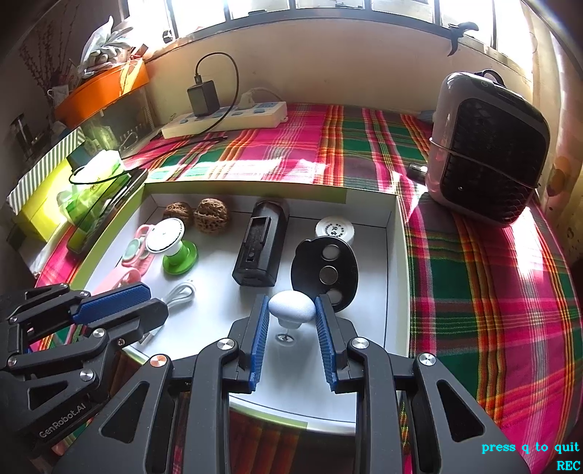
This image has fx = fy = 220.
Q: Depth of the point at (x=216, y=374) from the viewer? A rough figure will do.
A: 61 mm.
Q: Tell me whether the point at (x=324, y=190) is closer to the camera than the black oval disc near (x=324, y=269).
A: No.
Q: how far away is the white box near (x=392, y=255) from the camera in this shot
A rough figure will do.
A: 137 mm.
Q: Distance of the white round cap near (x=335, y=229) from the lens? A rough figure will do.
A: 148 mm.
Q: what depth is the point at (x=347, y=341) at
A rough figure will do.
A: 81 mm.
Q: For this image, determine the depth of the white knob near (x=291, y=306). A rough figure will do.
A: 109 mm.
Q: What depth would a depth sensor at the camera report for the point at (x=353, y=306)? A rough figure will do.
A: 132 mm.
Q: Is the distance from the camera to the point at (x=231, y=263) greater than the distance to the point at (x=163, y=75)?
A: No.
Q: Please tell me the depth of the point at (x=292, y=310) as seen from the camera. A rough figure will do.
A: 109 mm.
